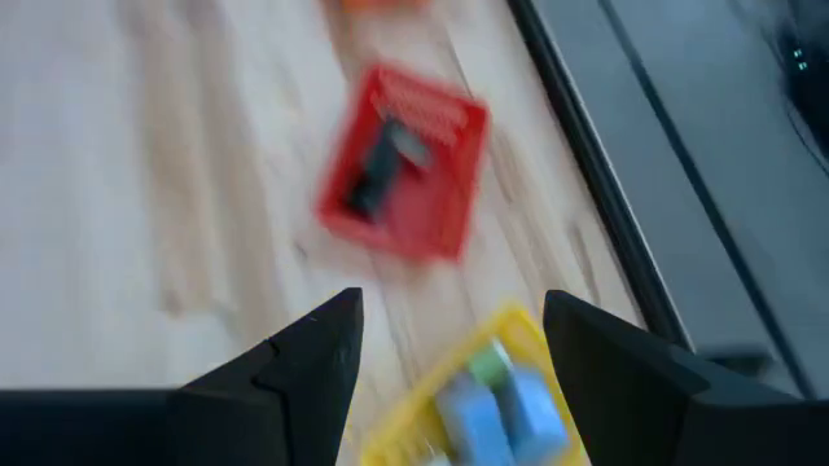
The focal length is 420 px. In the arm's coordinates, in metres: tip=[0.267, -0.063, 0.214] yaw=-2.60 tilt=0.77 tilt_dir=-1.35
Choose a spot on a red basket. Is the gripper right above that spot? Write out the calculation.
Red basket: pixel (404, 163)
Going straight down, the gripper lands at: (339, 363)
Error right in the picture: about 0.046 m
Error up in the picture: about 0.175 m
Picture right, in the arm's axes = (cos(yaw), sin(yaw)) = (cos(-2.60), sin(-2.60)) = (-0.857, -0.516)
Picture up, in the arm's axes = (-sin(yaw), cos(yaw)) = (0.516, -0.857)
Move = error right * picture right + error up * picture up = 0.046 * (-0.857, -0.516) + 0.175 * (0.516, -0.857) = (0.051, -0.174) m
Goal = tip + move = (0.267, -0.063) + (0.051, -0.174) = (0.318, -0.237) m
Length of the move = sqrt(0.051^2 + (-0.174)^2) = 0.181 m
Lined up (within 0.02 m)? 0.181 >= 0.02, so no
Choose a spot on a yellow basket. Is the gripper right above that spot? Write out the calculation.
Yellow basket: pixel (486, 396)
Going straight down, the gripper lands at: (339, 363)
Error right in the picture: about 0.095 m
Error up in the picture: about -0.023 m
Picture right, in the arm's axes = (cos(yaw), sin(yaw)) = (cos(-2.60), sin(-2.60)) = (-0.857, -0.516)
Picture up, in the arm's axes = (-sin(yaw), cos(yaw)) = (0.516, -0.857)
Move = error right * picture right + error up * picture up = 0.095 * (-0.857, -0.516) + (-0.023) * (0.516, -0.857) = (-0.093, -0.029) m
Goal = tip + move = (0.267, -0.063) + (-0.093, -0.029) = (0.174, -0.092) m
Length of the move = sqrt((-0.093)^2 + (-0.029)^2) = 0.097 m
Lined up (within 0.02 m)? 0.097 >= 0.02, so no
